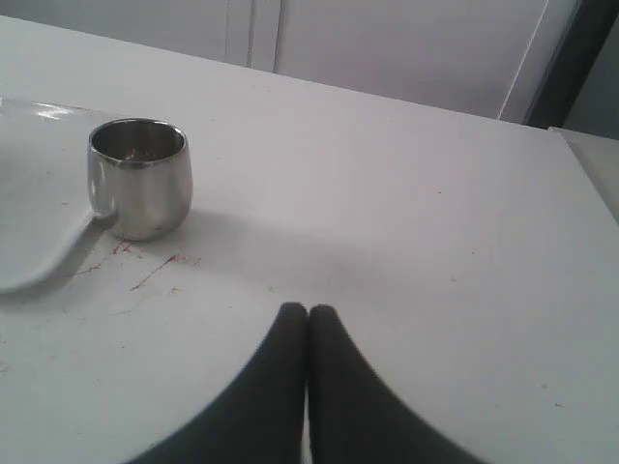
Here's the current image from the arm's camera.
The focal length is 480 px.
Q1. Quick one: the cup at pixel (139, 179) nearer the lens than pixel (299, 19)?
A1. Yes

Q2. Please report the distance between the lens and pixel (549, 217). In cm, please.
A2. ~50.6 cm

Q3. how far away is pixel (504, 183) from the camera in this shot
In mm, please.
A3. ~553 mm

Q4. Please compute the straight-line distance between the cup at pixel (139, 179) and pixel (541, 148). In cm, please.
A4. ~53.2 cm

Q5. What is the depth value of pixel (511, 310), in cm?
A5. ~38.1 cm

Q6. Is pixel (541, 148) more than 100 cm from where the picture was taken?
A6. No

